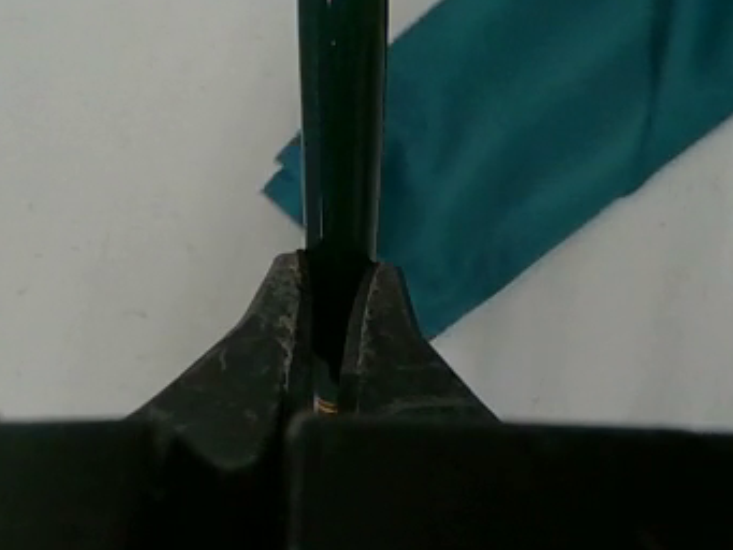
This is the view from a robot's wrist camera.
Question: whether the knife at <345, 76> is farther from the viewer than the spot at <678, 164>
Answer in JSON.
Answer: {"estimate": false}

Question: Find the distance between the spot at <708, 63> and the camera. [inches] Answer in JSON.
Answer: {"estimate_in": 9.6}

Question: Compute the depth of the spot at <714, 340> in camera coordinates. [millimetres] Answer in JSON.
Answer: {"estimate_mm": 269}

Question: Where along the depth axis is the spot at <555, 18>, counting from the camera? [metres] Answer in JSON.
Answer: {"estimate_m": 0.254}

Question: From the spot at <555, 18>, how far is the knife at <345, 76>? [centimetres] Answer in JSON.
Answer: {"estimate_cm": 14.3}

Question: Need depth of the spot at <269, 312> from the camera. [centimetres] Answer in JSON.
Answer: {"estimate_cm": 11.7}

